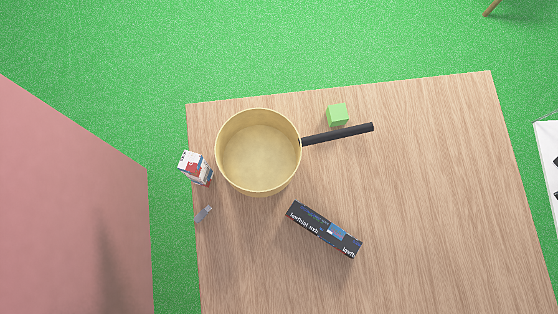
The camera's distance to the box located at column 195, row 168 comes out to 76.3 centimeters.
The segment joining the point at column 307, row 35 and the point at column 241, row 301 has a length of 135.9 centimeters.
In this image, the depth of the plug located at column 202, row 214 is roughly 91.5 centimeters.
